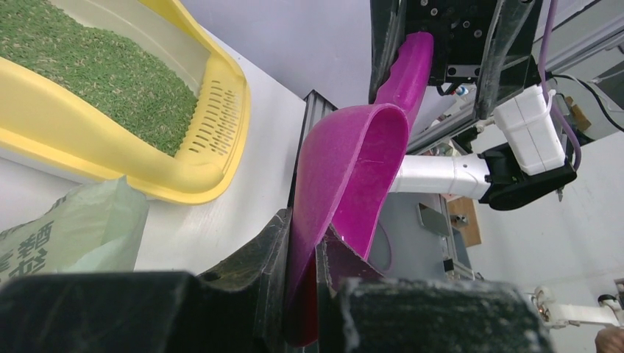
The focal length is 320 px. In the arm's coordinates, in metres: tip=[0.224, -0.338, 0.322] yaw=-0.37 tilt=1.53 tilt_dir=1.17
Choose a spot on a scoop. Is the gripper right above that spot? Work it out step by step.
Scoop: at (354, 146)
Going straight down, the gripper lands at: (130, 322)
Gap right in the picture ~ -0.013 m (as if seen from straight overhead; perspective puts the point's pixel right of the landing spot)
Gap up in the picture ~ 0.005 m
Picture right, in the arm's axes = (cos(yaw), sin(yaw)) = (cos(-0.37), sin(-0.37)) = (0.932, -0.362)
Picture up, in the arm's axes = (-sin(yaw), cos(yaw)) = (0.362, 0.932)
Move = gap right * picture right + gap up * picture up = -0.013 * (0.932, -0.362) + 0.005 * (0.362, 0.932) = (-0.010, 0.009) m
Goal = tip + move = (0.224, -0.338) + (-0.010, 0.009) = (0.214, -0.329) m
Distance to move = sqrt((-0.010)**2 + 0.009**2) = 0.013 m
Lined up (within 0.02 m)? 0.013 < 0.02, so yes
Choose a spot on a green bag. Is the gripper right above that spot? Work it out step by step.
Green bag: at (92, 249)
Going straight down, the gripper lands at: (130, 322)
Gap right in the picture ~ -0.070 m
Gap up in the picture ~ -0.005 m (as if seen from straight overhead; perspective puts the point's pixel above the landing spot)
Picture right, in the arm's axes = (cos(yaw), sin(yaw)) = (cos(-0.37), sin(-0.37)) = (0.932, -0.362)
Picture up, in the arm's axes = (-sin(yaw), cos(yaw)) = (0.362, 0.932)
Move = gap right * picture right + gap up * picture up = -0.070 * (0.932, -0.362) + (-0.005) * (0.362, 0.932) = (-0.067, 0.021) m
Goal = tip + move = (0.224, -0.338) + (-0.067, 0.021) = (0.157, -0.317) m
Distance to move = sqrt((-0.067)**2 + 0.021**2) = 0.070 m
Lined up (within 0.02 m)? 0.070 >= 0.02, so no
